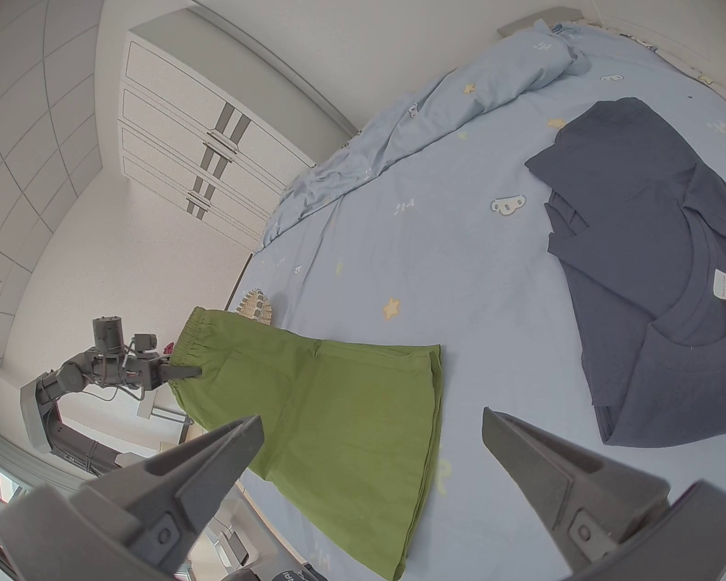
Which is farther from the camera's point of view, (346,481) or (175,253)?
(175,253)

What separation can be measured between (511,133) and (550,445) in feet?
1.716

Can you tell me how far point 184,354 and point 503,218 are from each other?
0.558 metres

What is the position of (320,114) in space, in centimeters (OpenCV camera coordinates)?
(-29.9, -123.8, 144.2)

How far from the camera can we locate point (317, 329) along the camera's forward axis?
49.1cm

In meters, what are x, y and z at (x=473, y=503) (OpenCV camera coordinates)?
(0.105, 0.201, 0.161)

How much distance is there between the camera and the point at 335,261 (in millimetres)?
584

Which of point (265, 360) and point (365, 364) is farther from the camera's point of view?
point (265, 360)

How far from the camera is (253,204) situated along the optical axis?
5.928 ft

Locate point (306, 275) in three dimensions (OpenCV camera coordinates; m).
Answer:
(-0.159, -0.044, 0.664)

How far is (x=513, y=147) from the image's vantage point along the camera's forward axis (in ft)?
1.128

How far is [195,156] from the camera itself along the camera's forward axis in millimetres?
1402

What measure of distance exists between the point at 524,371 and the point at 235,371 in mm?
428

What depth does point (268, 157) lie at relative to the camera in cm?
136.0

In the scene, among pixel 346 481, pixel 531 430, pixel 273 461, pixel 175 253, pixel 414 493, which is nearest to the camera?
pixel 531 430

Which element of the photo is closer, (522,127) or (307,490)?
(307,490)

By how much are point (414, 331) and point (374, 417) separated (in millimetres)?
127

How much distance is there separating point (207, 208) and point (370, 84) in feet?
5.745

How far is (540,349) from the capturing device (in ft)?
0.643

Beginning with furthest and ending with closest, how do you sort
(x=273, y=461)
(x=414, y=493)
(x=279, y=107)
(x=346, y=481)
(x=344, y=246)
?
(x=279, y=107), (x=344, y=246), (x=273, y=461), (x=346, y=481), (x=414, y=493)

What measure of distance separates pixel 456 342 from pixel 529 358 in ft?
0.287

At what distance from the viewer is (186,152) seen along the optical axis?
1364 mm

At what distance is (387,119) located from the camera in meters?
0.704
